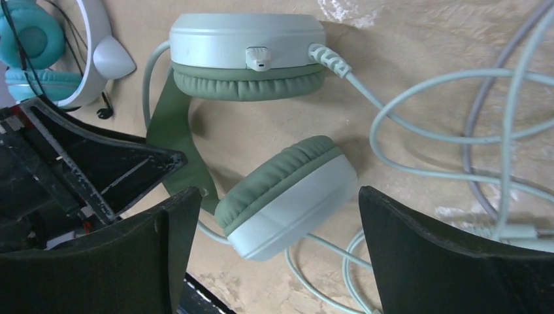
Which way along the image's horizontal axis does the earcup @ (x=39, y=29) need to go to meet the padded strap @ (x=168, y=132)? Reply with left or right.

Right

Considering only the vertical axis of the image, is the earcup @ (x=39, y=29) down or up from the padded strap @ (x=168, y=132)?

Up

